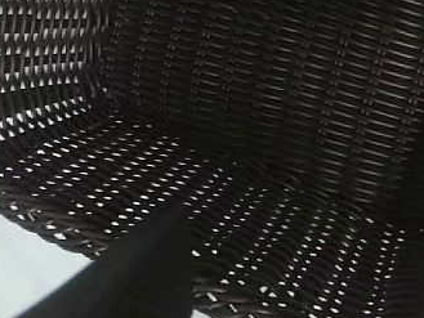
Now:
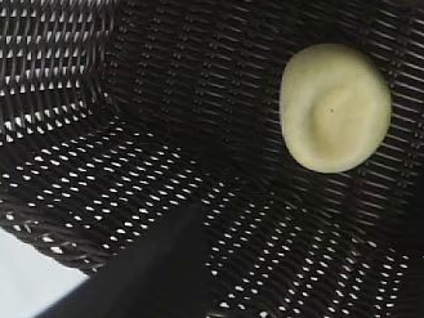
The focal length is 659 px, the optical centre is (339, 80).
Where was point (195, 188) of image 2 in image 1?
[194, 174]
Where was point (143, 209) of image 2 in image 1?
[144, 195]
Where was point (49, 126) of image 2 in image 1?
[50, 121]
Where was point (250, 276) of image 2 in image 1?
[250, 254]
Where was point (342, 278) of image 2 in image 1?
[340, 254]
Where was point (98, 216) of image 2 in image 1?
[100, 203]
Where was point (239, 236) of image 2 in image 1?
[238, 217]
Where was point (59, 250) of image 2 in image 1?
[63, 236]
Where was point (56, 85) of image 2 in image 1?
[55, 81]
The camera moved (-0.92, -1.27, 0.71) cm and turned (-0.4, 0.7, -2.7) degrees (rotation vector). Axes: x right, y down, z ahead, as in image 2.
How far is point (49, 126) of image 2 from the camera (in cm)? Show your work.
Match in image 1: (50, 121)
Lens distortion: small
Corrected for the turn = (50, 121) rotated by (0.4, -0.7, 2.7) degrees = (39, 103)
Shift in y = 103 − 126 = -23 px
Pixels from centre = 103 − 80 = 23 px
Depth = (focal length × move down − pixels from centre × move ahead) ÷ shift = (659 × (-1.27) − 23 × 0.71) ÷ (-23) = (-836.93 − 16.33) ÷ (-23) = -853.26 ÷ (-23) = 37.1 cm
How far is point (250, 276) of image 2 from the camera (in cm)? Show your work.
Match in image 1: (250, 254)
Lens distortion: small
Corrected for the turn = (250, 254) rotated by (0.4, -0.7, 2.7) degrees = (234, 245)
Shift in y = 245 − 276 = -31 px
Pixels from centre = 245 − 80 = 165 px
Depth = (focal length × move down − pixels from centre × move ahead) ÷ shift = (659 × (-1.27) − 165 × 0.71) ÷ (-31) = (-836.93 − 117.15) ÷ (-31) = -954.08 ÷ (-31) = 30.8 cm
